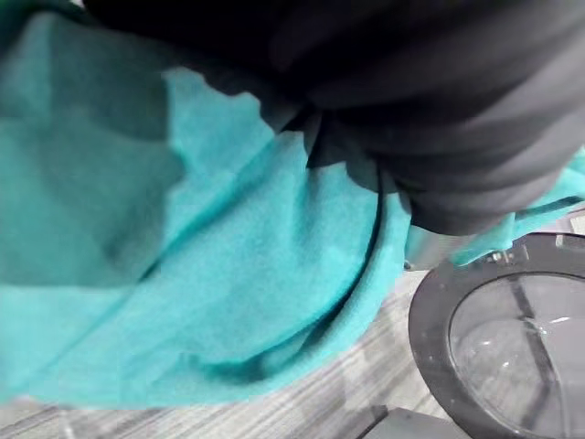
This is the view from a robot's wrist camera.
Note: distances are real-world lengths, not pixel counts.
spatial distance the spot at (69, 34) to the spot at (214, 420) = 678 mm
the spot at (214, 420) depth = 568 mm
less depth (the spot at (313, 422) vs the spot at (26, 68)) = the spot at (26, 68)
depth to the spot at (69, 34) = 68 mm
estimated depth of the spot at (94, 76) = 69 mm
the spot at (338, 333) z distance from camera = 77 mm
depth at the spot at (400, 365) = 881 mm
